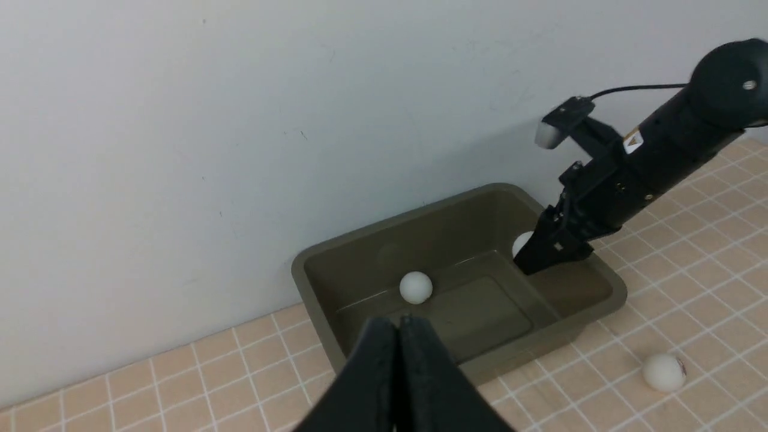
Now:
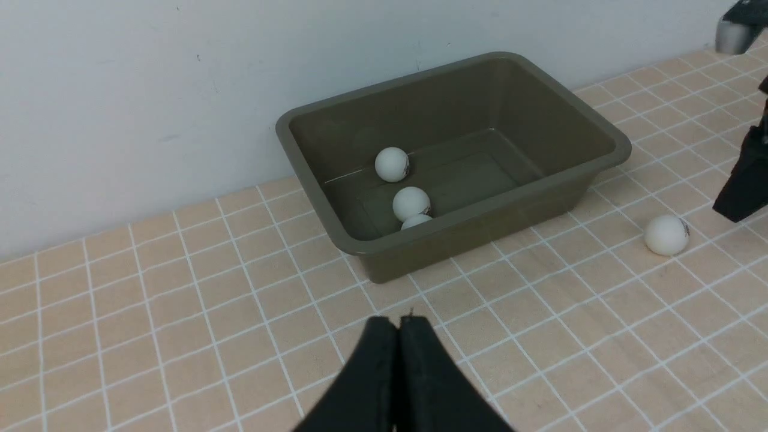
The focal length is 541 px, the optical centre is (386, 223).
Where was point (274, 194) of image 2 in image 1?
[288, 323]
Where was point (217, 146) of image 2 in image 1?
[235, 283]
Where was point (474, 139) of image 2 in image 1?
[478, 262]
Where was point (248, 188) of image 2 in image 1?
[263, 316]
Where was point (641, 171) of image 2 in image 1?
[638, 297]
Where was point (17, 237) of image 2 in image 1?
[45, 377]
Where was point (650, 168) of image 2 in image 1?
[646, 294]
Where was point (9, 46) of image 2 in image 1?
[49, 220]
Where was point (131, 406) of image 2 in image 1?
out of view
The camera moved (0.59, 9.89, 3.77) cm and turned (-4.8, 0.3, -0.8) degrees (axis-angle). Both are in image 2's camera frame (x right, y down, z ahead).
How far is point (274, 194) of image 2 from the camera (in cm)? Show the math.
Same point in image 1: (288, 323)
Lens distortion: small
With the camera's turn undone = (288, 323) rotated by (4.8, -0.3, 0.8) degrees = (285, 275)
Disparity in y = 275 − 194 = 81 px
Pixels from centre = 275 − 223 = 52 px
Depth = (focal length × move down − pixels from centre × move ahead) ÷ disparity = (541 × 9.89 − 52 × 3.77) ÷ 81 = (5350.49 − 196.04) ÷ 81 = 5154.45 ÷ 81 = 63.6 cm
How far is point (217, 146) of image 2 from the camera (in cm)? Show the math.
Same point in image 1: (235, 283)
Lens distortion: small
With the camera's turn undone = (235, 283) rotated by (4.8, -0.3, 0.8) degrees = (232, 235)
Disparity in y = 235 − 146 = 89 px
Pixels from centre = 235 − 223 = 12 px
Depth = (focal length × move down − pixels from centre × move ahead) ÷ disparity = (541 × 9.89 − 12 × 3.77) ÷ 89 = (5350.49 − 45.24) ÷ 89 = 5305.25 ÷ 89 = 59.6 cm
